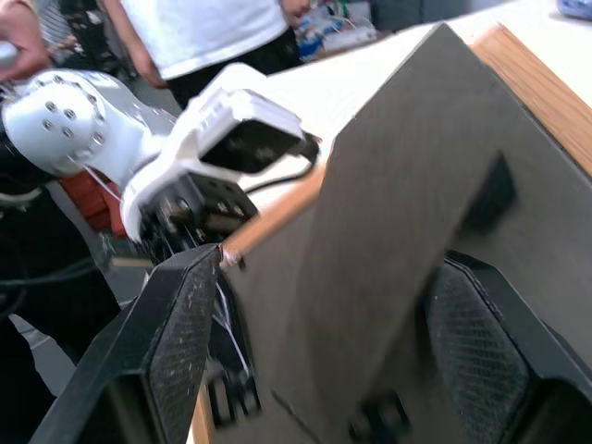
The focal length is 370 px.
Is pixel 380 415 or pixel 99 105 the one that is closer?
pixel 380 415

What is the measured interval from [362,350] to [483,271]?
38mm

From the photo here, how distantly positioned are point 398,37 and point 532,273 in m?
0.760

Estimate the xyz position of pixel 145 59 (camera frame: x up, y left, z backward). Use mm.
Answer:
(426, 382, -952)

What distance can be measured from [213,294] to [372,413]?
0.173 feet

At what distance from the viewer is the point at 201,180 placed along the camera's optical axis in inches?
7.47

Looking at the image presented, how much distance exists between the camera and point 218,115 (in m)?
0.171

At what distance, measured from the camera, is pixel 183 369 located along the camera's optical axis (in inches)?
2.79

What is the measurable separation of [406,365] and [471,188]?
0.047 m

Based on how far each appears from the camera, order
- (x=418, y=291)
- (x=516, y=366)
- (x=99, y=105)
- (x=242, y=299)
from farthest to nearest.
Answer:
1. (x=99, y=105)
2. (x=242, y=299)
3. (x=418, y=291)
4. (x=516, y=366)

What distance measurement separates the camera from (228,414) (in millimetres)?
130

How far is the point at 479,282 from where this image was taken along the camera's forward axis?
74mm

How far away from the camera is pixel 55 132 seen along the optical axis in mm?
221

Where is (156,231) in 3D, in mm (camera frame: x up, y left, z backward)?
(-5, 69, -188)

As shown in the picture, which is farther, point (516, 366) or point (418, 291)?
point (418, 291)

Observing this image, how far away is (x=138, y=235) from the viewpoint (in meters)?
0.198

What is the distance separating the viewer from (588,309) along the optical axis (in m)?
0.082

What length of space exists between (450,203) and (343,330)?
44mm

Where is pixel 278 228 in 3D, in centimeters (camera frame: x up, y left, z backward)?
(-0.3, 0.5, -14.0)

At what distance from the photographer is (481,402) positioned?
6.8 cm

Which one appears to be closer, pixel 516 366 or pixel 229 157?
pixel 516 366

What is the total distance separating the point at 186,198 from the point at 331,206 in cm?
10.2

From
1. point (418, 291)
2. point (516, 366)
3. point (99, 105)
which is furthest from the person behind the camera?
point (99, 105)
